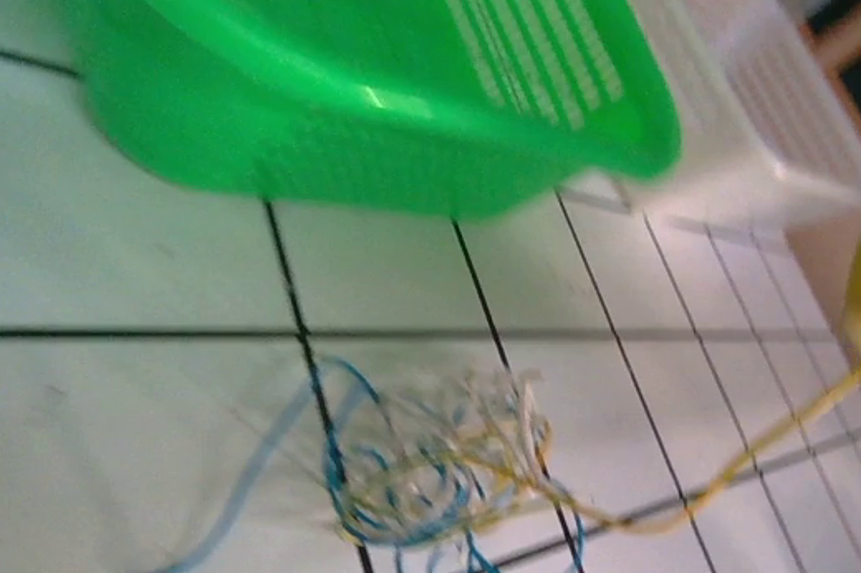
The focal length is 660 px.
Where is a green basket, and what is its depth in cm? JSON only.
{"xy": [454, 96], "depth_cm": 18.8}
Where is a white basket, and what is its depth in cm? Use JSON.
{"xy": [764, 182], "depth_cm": 40.7}
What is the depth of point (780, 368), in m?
0.533
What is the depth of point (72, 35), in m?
0.219
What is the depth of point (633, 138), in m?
0.308
